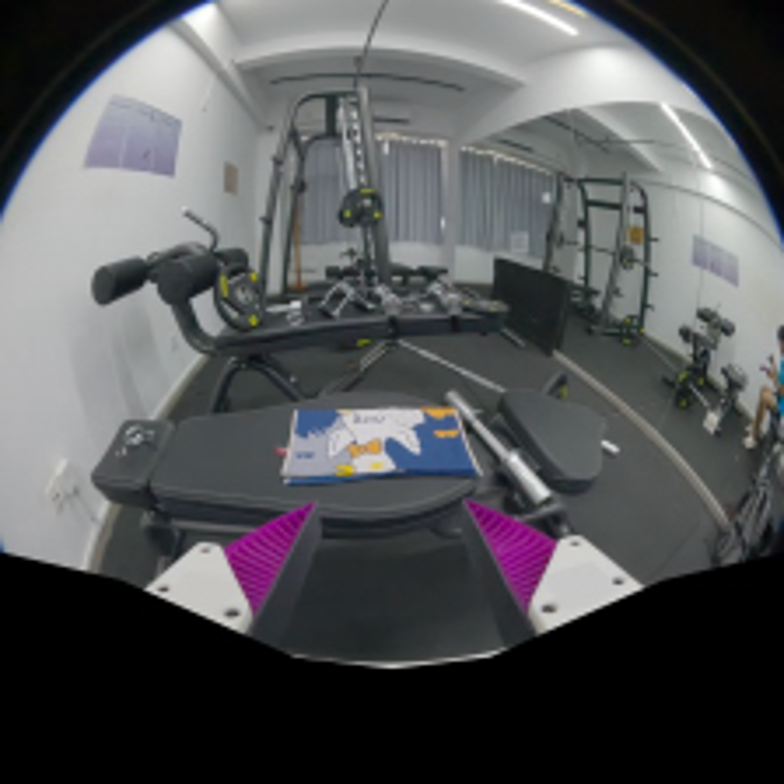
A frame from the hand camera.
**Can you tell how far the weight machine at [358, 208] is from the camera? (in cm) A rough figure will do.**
200 cm

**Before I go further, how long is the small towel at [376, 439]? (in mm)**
357 mm

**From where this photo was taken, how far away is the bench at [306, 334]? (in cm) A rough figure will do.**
103 cm

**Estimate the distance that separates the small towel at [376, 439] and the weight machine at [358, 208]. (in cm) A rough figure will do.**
203 cm

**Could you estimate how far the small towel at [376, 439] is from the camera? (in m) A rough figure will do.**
0.61 m

